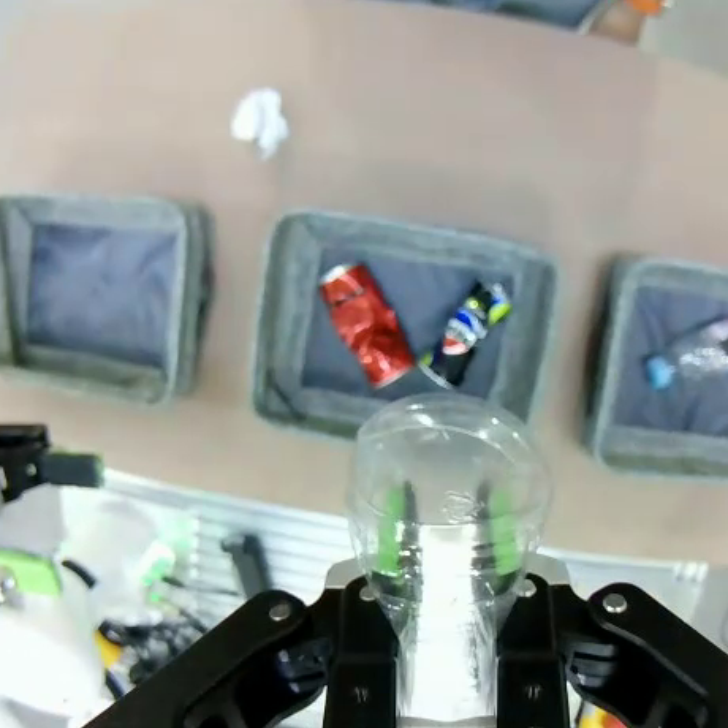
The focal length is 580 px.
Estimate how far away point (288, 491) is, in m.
0.673
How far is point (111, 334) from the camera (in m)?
0.639
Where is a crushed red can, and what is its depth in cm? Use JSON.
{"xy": [367, 328], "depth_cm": 58.0}
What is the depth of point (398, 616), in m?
0.108
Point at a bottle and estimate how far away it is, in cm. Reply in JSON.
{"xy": [716, 348], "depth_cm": 55.8}
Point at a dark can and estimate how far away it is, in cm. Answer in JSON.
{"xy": [488, 304], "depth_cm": 56.3}
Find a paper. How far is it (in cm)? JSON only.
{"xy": [258, 122], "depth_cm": 55.3}
